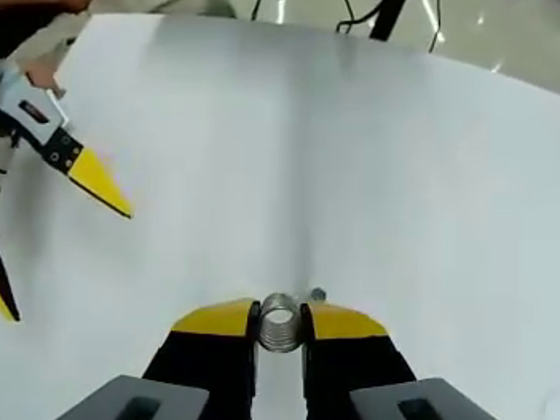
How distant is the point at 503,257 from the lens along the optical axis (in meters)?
0.293

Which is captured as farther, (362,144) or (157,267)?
(362,144)

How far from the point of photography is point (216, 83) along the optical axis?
326mm

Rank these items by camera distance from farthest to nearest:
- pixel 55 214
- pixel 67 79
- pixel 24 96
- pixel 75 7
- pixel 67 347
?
pixel 75 7 > pixel 67 79 > pixel 55 214 > pixel 67 347 > pixel 24 96

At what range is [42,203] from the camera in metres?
0.253

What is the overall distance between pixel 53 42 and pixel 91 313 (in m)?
0.552

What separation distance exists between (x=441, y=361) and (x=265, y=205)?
0.682ft

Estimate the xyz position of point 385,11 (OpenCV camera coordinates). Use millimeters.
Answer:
(177, -318, 465)

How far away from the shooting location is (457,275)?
0.281m

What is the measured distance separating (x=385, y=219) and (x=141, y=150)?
0.752ft

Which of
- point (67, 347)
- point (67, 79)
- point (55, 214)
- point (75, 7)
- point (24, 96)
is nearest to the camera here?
point (24, 96)

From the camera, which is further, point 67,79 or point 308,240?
point 67,79

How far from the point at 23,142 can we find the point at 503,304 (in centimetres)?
51.0

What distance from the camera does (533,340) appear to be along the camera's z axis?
26.1cm

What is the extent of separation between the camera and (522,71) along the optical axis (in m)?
1.716

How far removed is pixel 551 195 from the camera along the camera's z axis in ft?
1.091

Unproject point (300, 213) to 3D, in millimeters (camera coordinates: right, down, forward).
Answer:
(18, 3, 286)

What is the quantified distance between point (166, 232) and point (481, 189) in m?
0.315

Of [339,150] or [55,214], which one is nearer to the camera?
[55,214]

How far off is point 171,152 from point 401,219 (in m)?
0.217

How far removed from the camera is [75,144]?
6.75 inches

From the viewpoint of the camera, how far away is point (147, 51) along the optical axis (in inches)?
13.10

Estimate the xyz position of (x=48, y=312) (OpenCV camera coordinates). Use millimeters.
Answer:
(-186, 92, 222)
